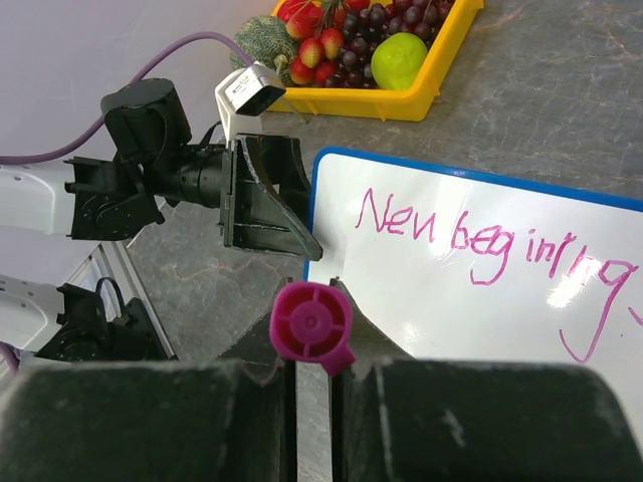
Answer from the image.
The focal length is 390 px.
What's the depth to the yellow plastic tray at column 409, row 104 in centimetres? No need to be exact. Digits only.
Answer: 47
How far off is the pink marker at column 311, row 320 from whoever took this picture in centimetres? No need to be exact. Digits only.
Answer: 8
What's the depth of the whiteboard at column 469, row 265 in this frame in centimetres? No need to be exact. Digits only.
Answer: 28
